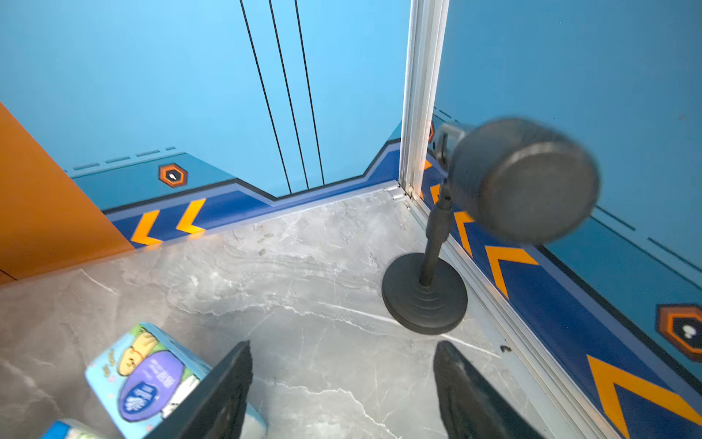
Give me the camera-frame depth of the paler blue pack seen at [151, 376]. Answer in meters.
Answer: 0.210
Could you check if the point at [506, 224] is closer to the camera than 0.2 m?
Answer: yes
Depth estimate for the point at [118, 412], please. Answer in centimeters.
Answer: 19.4
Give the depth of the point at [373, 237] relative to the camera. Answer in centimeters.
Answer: 43.2
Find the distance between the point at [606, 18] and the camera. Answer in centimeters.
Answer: 20.2
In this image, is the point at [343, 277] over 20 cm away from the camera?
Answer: yes
